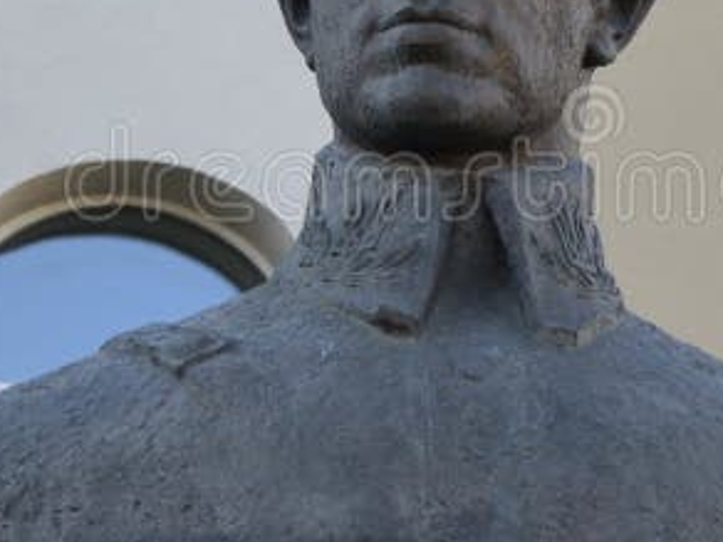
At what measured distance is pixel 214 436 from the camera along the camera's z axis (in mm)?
5873

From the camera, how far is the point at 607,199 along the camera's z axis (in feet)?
42.2

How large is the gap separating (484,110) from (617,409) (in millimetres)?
423

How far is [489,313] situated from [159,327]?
410 mm

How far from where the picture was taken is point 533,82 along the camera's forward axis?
6.12m

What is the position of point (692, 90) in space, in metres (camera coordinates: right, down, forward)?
(0.88, -0.48, 13.12)

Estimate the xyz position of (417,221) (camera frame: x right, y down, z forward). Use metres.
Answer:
(0.07, -0.06, 6.09)

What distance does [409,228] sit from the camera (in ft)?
20.0

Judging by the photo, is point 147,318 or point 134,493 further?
point 147,318

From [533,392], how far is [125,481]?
0.51m

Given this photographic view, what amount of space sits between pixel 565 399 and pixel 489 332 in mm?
184

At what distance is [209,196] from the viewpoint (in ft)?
41.9

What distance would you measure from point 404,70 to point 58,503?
0.69 meters

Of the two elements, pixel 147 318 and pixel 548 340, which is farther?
pixel 147 318

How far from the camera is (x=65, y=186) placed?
12832mm

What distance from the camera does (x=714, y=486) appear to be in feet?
19.3

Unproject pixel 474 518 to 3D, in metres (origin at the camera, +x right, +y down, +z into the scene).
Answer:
(0.13, 0.29, 5.76)

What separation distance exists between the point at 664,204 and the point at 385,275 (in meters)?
6.86

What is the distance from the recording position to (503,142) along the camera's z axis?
616cm

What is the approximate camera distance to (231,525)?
577 cm
